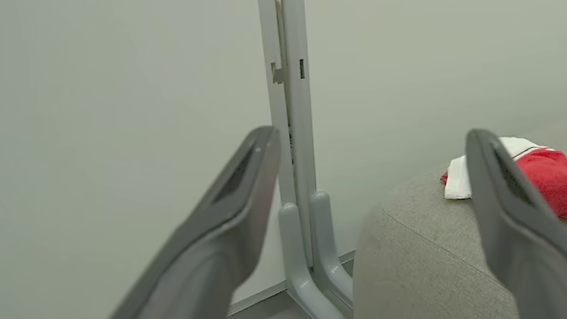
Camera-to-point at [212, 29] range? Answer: From the lens, the point at [212, 29] is about 738 mm away.
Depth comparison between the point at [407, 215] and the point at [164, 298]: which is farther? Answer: Between the point at [407, 215] and the point at [164, 298], the more distant from the lens is the point at [407, 215].
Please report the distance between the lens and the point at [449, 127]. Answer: From the lens, the point at [449, 127] is about 1039 mm away.
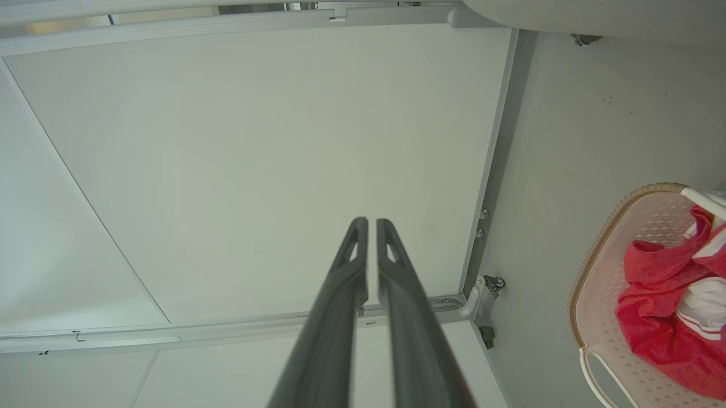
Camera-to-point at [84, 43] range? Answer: From the lens, the point at [84, 43] is about 588 mm away.
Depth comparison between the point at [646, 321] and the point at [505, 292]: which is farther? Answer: Between the point at [646, 321] and the point at [505, 292], the more distant from the lens is the point at [505, 292].
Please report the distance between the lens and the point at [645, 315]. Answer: From the lens, the point at [645, 315] is about 380 mm away.
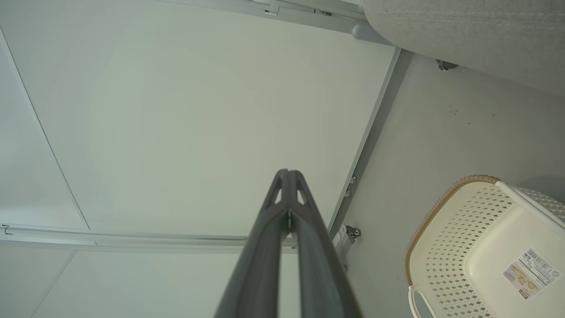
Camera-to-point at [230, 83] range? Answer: From the lens, the point at [230, 83] is about 708 mm away.
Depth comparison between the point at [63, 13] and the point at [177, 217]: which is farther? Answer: Between the point at [63, 13] and the point at [177, 217], the more distant from the lens is the point at [177, 217].
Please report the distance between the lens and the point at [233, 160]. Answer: From the lens, the point at [233, 160] is about 863 mm away.
